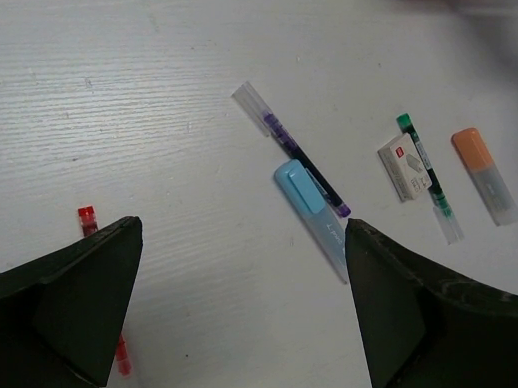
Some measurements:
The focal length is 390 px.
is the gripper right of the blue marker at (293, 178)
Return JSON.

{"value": false}

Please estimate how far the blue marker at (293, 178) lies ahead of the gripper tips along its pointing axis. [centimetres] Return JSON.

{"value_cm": 11.6}

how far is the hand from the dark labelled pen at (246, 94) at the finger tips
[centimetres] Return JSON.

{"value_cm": 18.2}

